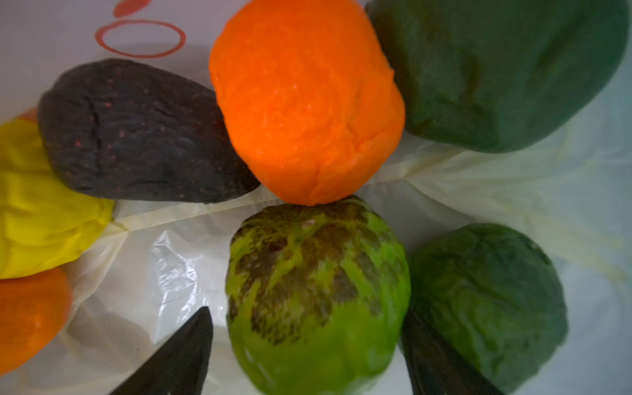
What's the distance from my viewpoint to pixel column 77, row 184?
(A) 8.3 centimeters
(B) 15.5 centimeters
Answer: A
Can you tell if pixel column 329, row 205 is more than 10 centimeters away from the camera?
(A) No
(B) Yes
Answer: A
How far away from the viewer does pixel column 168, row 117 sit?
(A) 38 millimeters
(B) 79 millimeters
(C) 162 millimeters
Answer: B
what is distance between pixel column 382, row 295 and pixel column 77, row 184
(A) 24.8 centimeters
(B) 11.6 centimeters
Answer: B
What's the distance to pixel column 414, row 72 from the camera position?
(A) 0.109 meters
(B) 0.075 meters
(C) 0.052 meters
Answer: B
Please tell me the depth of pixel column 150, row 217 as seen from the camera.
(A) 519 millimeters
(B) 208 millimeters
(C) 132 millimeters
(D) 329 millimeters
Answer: C
